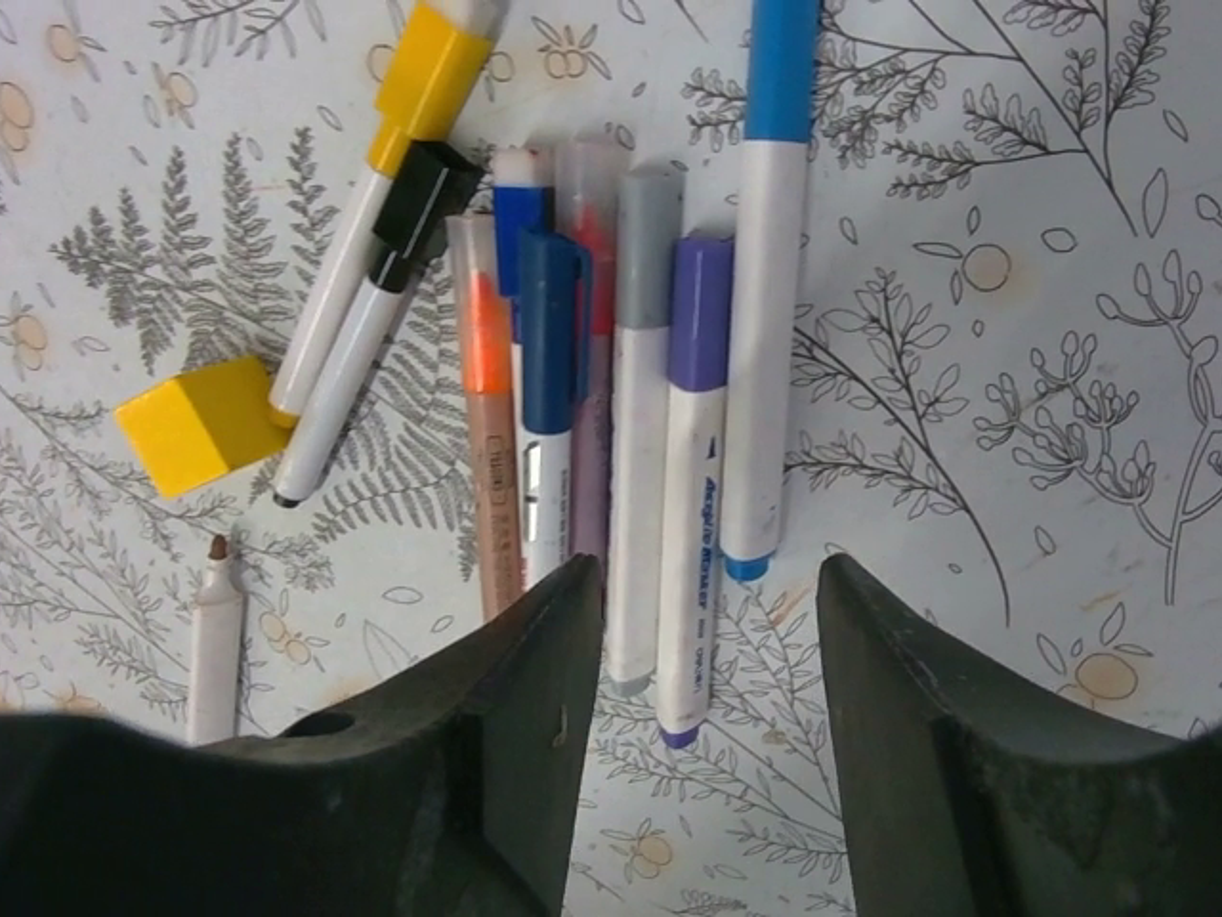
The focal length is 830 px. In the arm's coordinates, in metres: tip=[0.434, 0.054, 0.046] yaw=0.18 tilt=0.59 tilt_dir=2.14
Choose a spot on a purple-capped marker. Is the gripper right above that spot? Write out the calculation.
Purple-capped marker: pixel (694, 476)
Spot straight below the gripper: (751, 497)
Error right in the picture ~ -0.012 m
Error up in the picture ~ 0.004 m
Picture right, in the arm's axes = (cos(yaw), sin(yaw)) = (cos(0.18), sin(0.18)) = (0.984, 0.179)
Picture up, in the arm's axes = (-sin(yaw), cos(yaw)) = (-0.179, 0.984)
Move = error right * picture right + error up * picture up = -0.012 * (0.984, 0.179) + 0.004 * (-0.179, 0.984) = (-0.013, 0.002) m
New position = tip + move = (0.434, 0.054) + (-0.013, 0.002) = (0.421, 0.056) m
Distance to move = sqrt((-0.013)**2 + 0.002**2) = 0.013 m
Lined up (within 0.02 m)? 0.013 < 0.02, so yes
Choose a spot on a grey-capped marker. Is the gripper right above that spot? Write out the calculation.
Grey-capped marker: pixel (640, 442)
Spot straight below the gripper: (751, 497)
Error right in the picture ~ -0.024 m
Error up in the picture ~ 0.013 m
Picture right, in the arm's axes = (cos(yaw), sin(yaw)) = (cos(0.18), sin(0.18)) = (0.984, 0.179)
Picture up, in the arm's axes = (-sin(yaw), cos(yaw)) = (-0.179, 0.984)
Move = error right * picture right + error up * picture up = -0.024 * (0.984, 0.179) + 0.013 * (-0.179, 0.984) = (-0.026, 0.008) m
New position = tip + move = (0.434, 0.054) + (-0.026, 0.008) = (0.408, 0.062) m
Distance to move = sqrt((-0.026)**2 + 0.008**2) = 0.027 m
Lined up (within 0.02 m)? 0.027 >= 0.02, so no
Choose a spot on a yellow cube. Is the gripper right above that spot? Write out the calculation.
Yellow cube: pixel (203, 423)
Spot straight below the gripper: (751, 497)
Error right in the picture ~ -0.127 m
Error up in the picture ~ 0.015 m
Picture right, in the arm's axes = (cos(yaw), sin(yaw)) = (cos(0.18), sin(0.18)) = (0.984, 0.179)
Picture up, in the arm's axes = (-sin(yaw), cos(yaw)) = (-0.179, 0.984)
Move = error right * picture right + error up * picture up = -0.127 * (0.984, 0.179) + 0.015 * (-0.179, 0.984) = (-0.128, -0.008) m
New position = tip + move = (0.434, 0.054) + (-0.128, -0.008) = (0.306, 0.046) m
Distance to move = sqrt((-0.128)**2 + (-0.008)**2) = 0.128 m
Lined up (within 0.02 m)? 0.128 >= 0.02, so no
